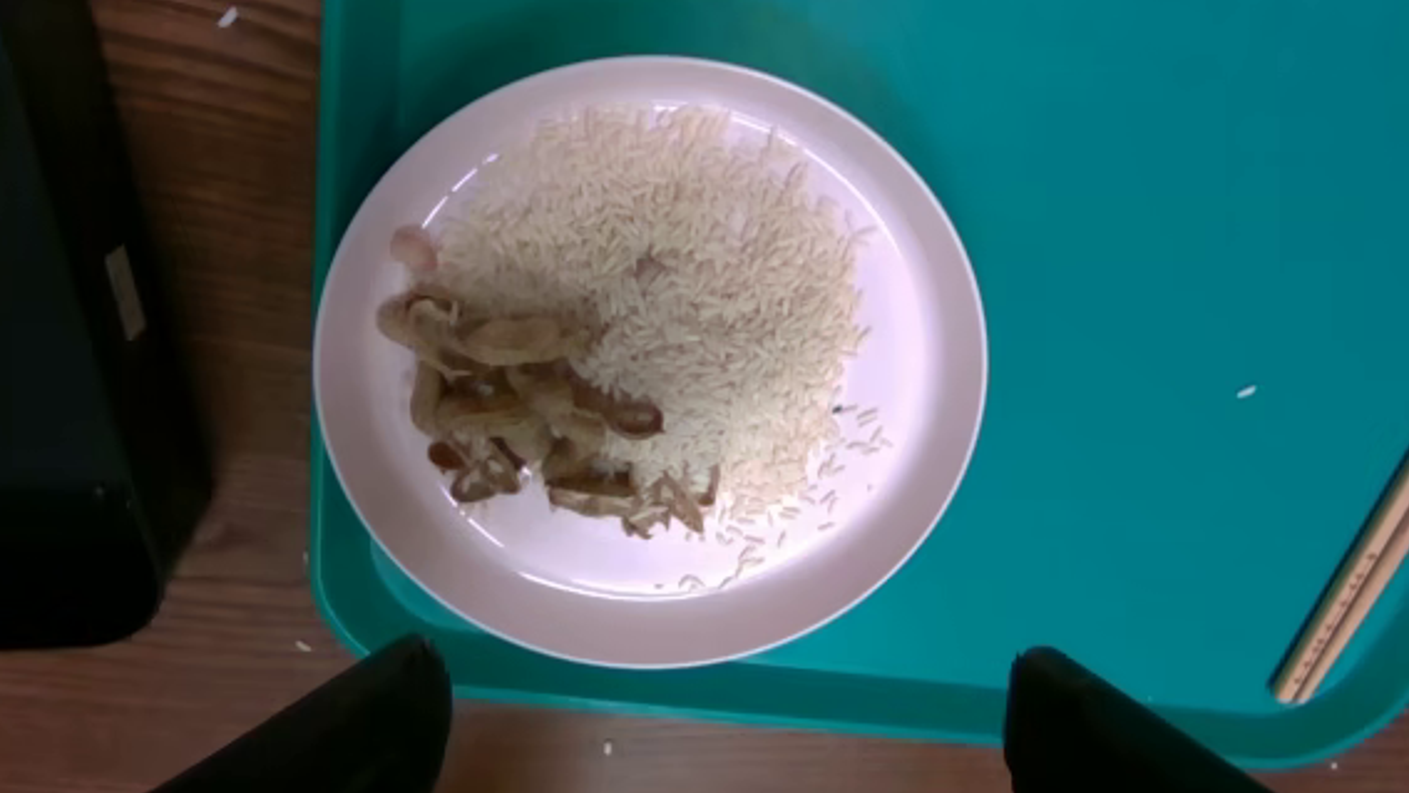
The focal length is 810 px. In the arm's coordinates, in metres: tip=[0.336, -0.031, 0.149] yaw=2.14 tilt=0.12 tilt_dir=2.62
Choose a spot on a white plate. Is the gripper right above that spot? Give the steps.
White plate: at (582, 590)
Spot straight below the gripper: (675, 322)
Gap right in the image: about -0.031 m
Gap up in the image: about -0.095 m
Image right, in the arm's axes = (cos(yaw), sin(yaw)) = (cos(2.14), sin(2.14)) = (-0.539, 0.842)
Image up, in the arm's axes = (-sin(yaw), cos(yaw)) = (-0.842, -0.539)
Move = gap right * image right + gap up * image up = -0.031 * (-0.539, 0.842) + (-0.095) * (-0.842, -0.539) = (0.097, 0.025) m
Goal = tip + move = (0.336, -0.031) + (0.097, 0.025) = (0.433, -0.006) m
Distance to move = sqrt(0.097^2 + 0.025^2) = 0.100 m
Lined up (within 0.02 m)? 0.100 >= 0.02, so no
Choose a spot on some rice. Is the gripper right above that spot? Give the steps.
Rice: at (647, 229)
Spot straight below the gripper: (675, 322)
Gap right in the image: about -0.007 m
Gap up in the image: about 0.025 m
Image right, in the arm's axes = (cos(yaw), sin(yaw)) = (cos(2.14), sin(2.14)) = (-0.539, 0.842)
Image up, in the arm's axes = (-sin(yaw), cos(yaw)) = (-0.842, -0.539)
Move = gap right * image right + gap up * image up = -0.007 * (-0.539, 0.842) + 0.025 * (-0.842, -0.539) = (-0.017, -0.019) m
Goal = tip + move = (0.336, -0.031) + (-0.017, -0.019) = (0.319, -0.050) m
Distance to move = sqrt((-0.017)^2 + (-0.019)^2) = 0.025 m
Lined up (within 0.02 m)? 0.025 >= 0.02, so no
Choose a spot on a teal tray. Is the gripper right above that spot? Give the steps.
Teal tray: at (1206, 125)
Spot straight below the gripper: (675, 322)
Gap right in the image: about 0.152 m
Gap up in the image: about 0.051 m
Image right, in the arm's axes = (cos(yaw), sin(yaw)) = (cos(2.14), sin(2.14)) = (-0.539, 0.842)
Image up, in the arm's axes = (-sin(yaw), cos(yaw)) = (-0.842, -0.539)
Move = gap right * image right + gap up * image up = 0.152 * (-0.539, 0.842) + 0.051 * (-0.842, -0.539) = (-0.125, 0.100) m
Goal = tip + move = (0.336, -0.031) + (-0.125, 0.100) = (0.211, 0.069) m
Distance to move = sqrt((-0.125)^2 + 0.100^2) = 0.160 m
Lined up (within 0.02 m)? 0.160 >= 0.02, so no
